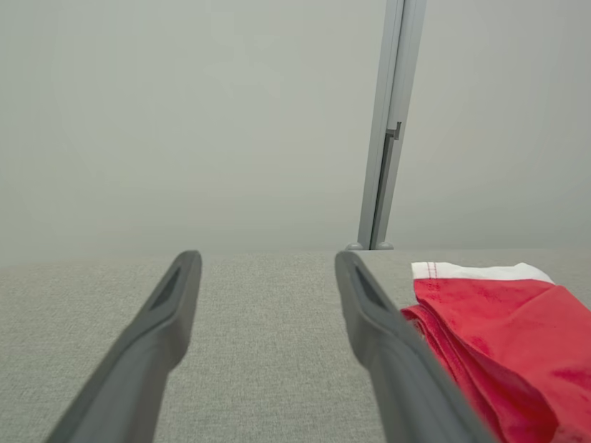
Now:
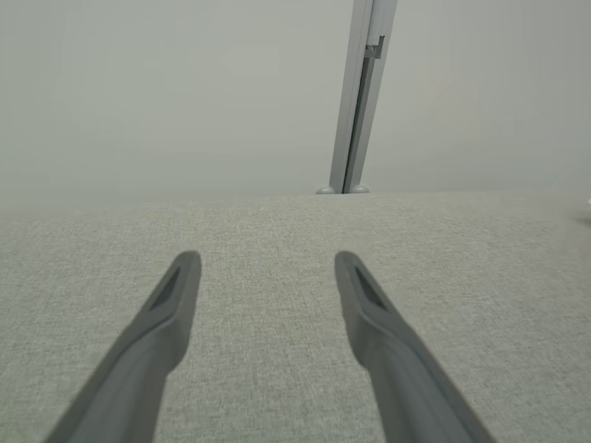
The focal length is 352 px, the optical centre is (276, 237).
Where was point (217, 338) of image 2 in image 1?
[273, 344]
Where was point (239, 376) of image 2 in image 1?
[287, 366]
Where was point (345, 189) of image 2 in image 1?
[371, 245]
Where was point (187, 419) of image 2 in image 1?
[257, 386]
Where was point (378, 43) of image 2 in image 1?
[396, 127]
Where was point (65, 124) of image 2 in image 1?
[146, 191]
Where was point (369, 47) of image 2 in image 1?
[389, 130]
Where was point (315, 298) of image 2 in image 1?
[337, 323]
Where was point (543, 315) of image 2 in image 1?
hidden
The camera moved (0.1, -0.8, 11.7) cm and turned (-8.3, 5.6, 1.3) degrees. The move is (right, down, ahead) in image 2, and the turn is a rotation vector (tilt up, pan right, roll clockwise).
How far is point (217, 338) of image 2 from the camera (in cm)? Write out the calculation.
In image 1: (273, 344)
Lens distortion: small
Corrected for the turn = (273, 344) rotated by (8.3, -5.6, -1.3) degrees = (241, 291)
Parallax in y = 291 - 338 = -47 px
Pixels from centre = 291 - 237 = 54 px
Depth = (focal length × move down - pixels from centre × move ahead) / parallax = (352 × (-0.8) - 54 × 11.7) / (-47) = (-281.6 - 631.8) / (-47) = -913.4 / (-47) = 19.4 cm
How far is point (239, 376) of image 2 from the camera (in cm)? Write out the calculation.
In image 1: (287, 366)
Lens distortion: small
Corrected for the turn = (287, 366) rotated by (8.3, -5.6, -1.3) degrees = (255, 311)
Parallax in y = 311 - 376 = -65 px
Pixels from centre = 311 - 237 = 74 px
Depth = (focal length × move down - pixels from centre × move ahead) / parallax = (352 × (-0.8) - 74 × 11.7) / (-65) = (-281.6 - 865.8) / (-65) = -1147.4 / (-65) = 17.7 cm
